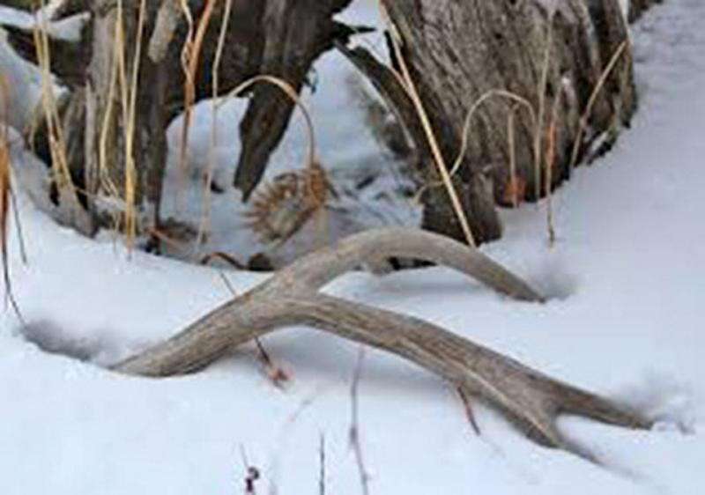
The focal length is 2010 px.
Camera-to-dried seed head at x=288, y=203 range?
About 1.56 metres from the camera.

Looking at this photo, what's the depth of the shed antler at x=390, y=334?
Close to 1.32 metres.

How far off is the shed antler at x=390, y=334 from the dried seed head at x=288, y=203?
It's about 0.26 metres.

